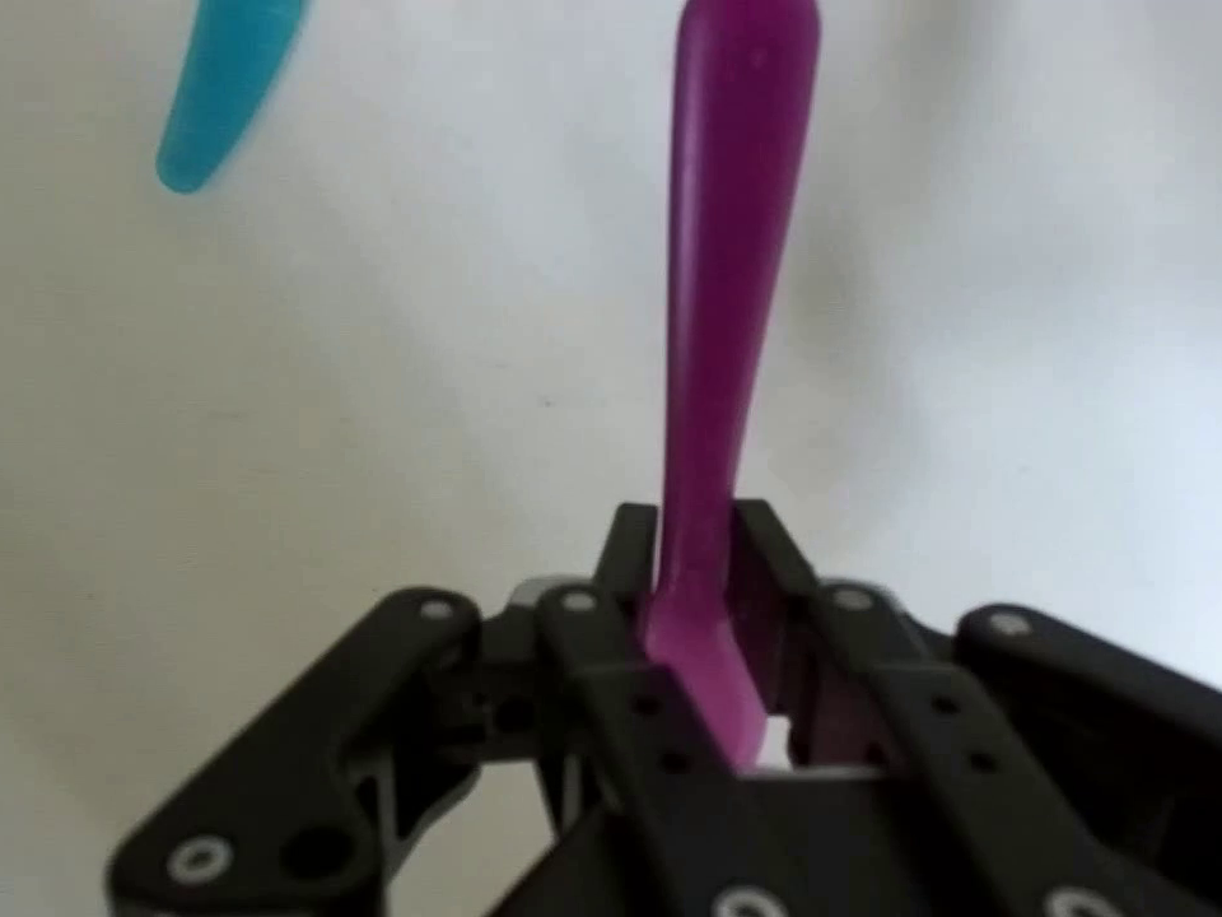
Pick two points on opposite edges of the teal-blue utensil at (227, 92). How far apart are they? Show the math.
Real span ≈ 2.0 cm
Endpoints: (178, 79), (264, 102)
Span in the image = √((264 − 178)² + (102 − 79)²) = 89 px
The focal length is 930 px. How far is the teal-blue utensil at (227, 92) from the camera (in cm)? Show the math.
Distance = focal length × real span / span in the image = 930 × 2.0 / 89 = 20.9 cm
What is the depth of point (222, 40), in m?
0.216
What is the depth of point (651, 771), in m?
0.087
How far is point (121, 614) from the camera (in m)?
0.280
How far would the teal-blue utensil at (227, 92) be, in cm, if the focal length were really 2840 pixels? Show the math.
Distance = focal length × real span / span in the image = 2840 × 2.0 / 89 = 63.8 cm
